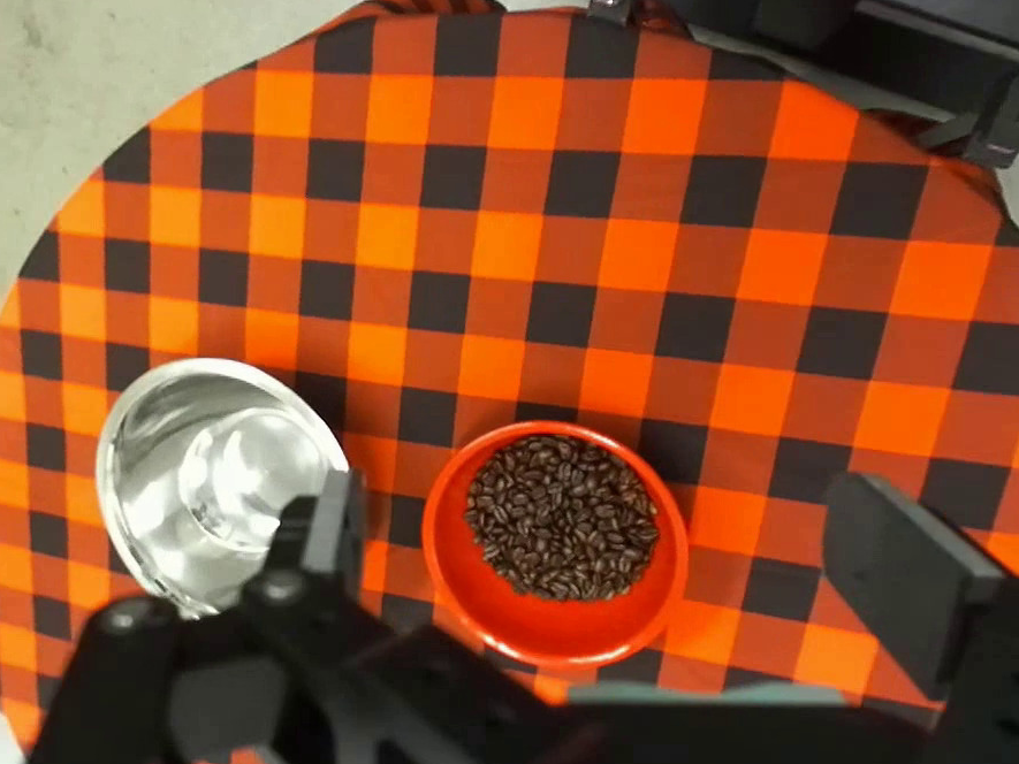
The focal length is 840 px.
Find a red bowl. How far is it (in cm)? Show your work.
Pixel: (552, 628)
Edge pixels: (428, 506), (683, 586)
Span in pixels = sqrt((683 - 428)^2 + (586 - 506)^2) = 267 px
True span: about 16.7 cm
Depth = focal length * true span / span in pixels = 840 * 16.7 / 267 = 52.5 cm
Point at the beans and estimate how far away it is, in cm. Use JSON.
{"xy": [562, 519], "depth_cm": 56.1}
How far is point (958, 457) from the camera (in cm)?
49.3
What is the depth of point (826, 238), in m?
0.489
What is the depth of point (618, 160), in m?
0.516
